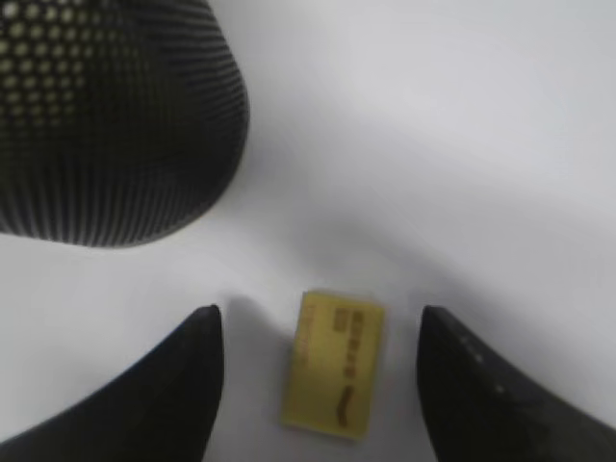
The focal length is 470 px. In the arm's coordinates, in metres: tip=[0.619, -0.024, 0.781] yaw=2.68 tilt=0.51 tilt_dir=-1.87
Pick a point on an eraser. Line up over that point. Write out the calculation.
Eraser: pixel (334, 364)
Spot straight below the gripper: (317, 338)
Error right in the image ≈ 0.004 m
Error up in the image ≈ -0.006 m
Image right, in the arm's axes = (cos(yaw), sin(yaw)) = (cos(2.68), sin(2.68)) = (-0.895, 0.445)
Image up, in the arm's axes = (-sin(yaw), cos(yaw)) = (-0.445, -0.895)
Move = error right · image right + error up · image up = 0.004 · (-0.895, 0.445) + (-0.006) · (-0.445, -0.895) = (-0.001, 0.007) m
Target = tip + move = (0.619, -0.024) + (-0.001, 0.007) = (0.618, -0.017) m
Length of the move = √((-0.001)² + 0.007²) = 0.007 m
Lined up already (within 0.02 m)? 0.007 < 0.02, so yes
